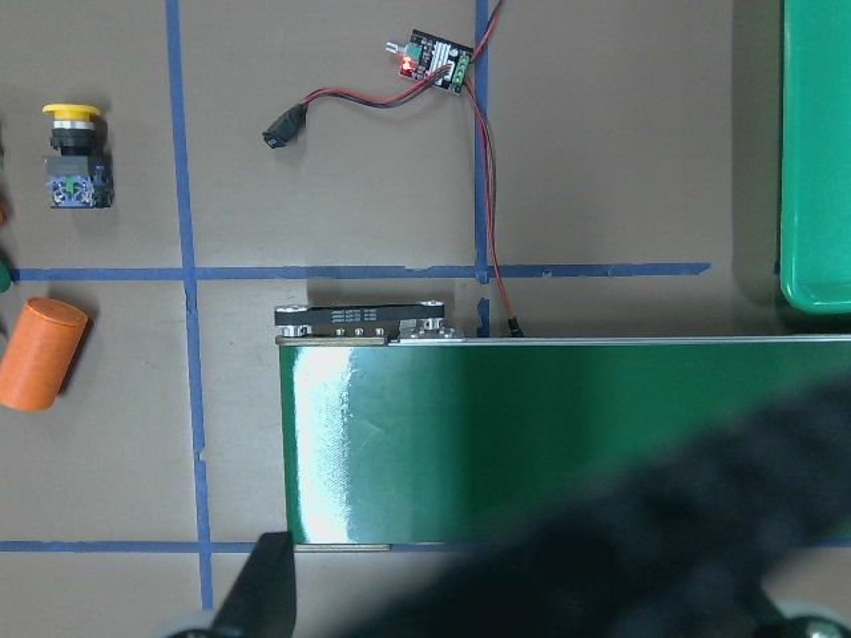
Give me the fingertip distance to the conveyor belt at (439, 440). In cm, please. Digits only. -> 28.9
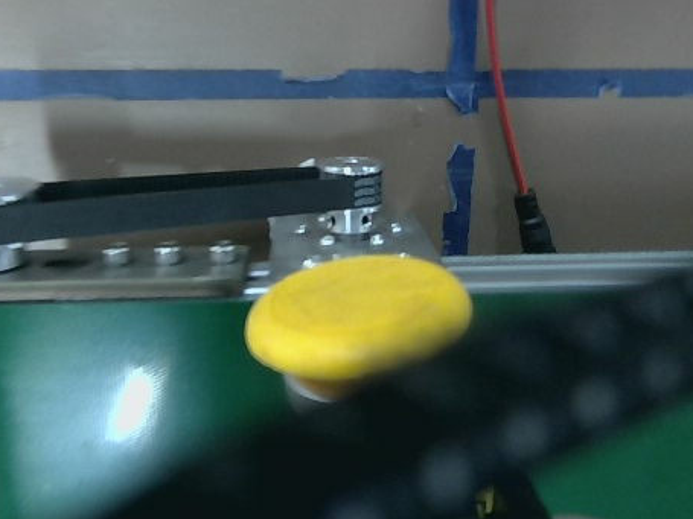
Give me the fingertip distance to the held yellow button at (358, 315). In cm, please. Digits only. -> 3.9
